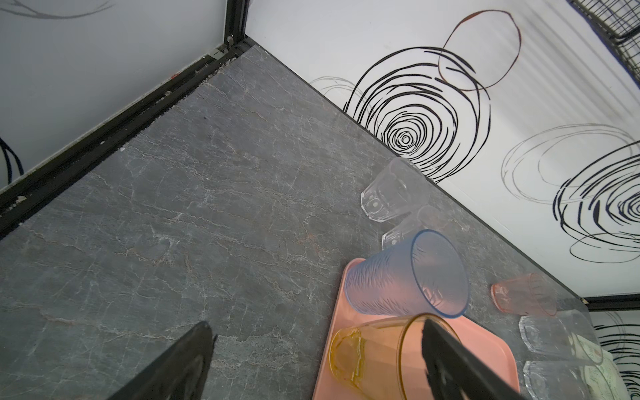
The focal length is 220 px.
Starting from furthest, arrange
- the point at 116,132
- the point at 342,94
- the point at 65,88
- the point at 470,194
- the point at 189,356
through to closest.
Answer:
the point at 470,194 → the point at 342,94 → the point at 116,132 → the point at 65,88 → the point at 189,356

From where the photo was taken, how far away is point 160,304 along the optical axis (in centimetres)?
23.3

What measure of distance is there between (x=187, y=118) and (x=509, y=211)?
744 millimetres

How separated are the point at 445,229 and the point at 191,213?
494mm

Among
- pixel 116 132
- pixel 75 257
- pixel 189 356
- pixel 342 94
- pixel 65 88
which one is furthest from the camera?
pixel 342 94

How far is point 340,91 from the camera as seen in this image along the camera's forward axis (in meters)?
0.513

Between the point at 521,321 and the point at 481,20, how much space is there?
562 millimetres

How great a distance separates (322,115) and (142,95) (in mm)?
310

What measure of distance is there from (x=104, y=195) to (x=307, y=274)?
0.255 metres

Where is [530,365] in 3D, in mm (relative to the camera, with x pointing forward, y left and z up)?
(447, -426, -303)

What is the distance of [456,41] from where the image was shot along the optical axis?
392mm

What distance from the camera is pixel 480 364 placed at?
68mm

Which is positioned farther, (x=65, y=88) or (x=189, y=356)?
(x=65, y=88)

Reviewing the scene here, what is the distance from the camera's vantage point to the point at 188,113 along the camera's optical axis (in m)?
0.332

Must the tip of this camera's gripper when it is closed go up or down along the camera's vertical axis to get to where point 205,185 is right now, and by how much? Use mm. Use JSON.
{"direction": "up", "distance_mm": 74}

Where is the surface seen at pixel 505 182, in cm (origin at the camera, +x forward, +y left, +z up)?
(53.2, -44.6, 4.7)

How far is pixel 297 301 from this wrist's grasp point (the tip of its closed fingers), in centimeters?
21.5

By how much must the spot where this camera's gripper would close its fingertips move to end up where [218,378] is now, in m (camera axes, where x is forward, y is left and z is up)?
(0.137, 0.102, -0.118)

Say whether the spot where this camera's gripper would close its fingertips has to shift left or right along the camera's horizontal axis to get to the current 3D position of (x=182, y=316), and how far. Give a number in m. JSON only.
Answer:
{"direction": "left", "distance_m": 0.144}

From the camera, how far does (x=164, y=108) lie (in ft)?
1.081

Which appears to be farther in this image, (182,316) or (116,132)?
(116,132)

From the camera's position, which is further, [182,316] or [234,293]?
[234,293]

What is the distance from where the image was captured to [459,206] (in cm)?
55.9

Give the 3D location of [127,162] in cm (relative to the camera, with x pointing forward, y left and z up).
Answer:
(27.1, 23.2, 4.7)

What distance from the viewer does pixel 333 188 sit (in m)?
0.400

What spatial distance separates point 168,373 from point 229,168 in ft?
0.951

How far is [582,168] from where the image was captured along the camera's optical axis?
1.488 ft
